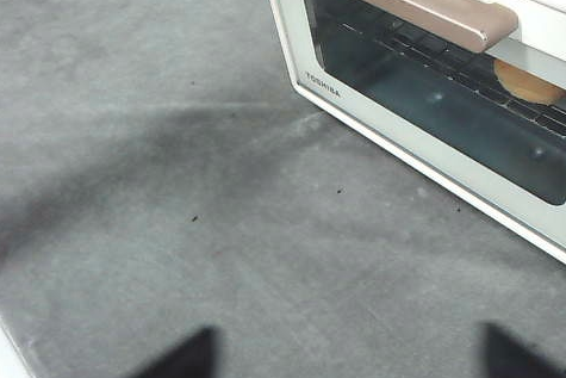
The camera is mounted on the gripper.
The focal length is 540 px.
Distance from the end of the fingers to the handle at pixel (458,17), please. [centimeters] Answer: Straight-line range from the fingertips to the handle at pixel (458,17): 18.2 cm.
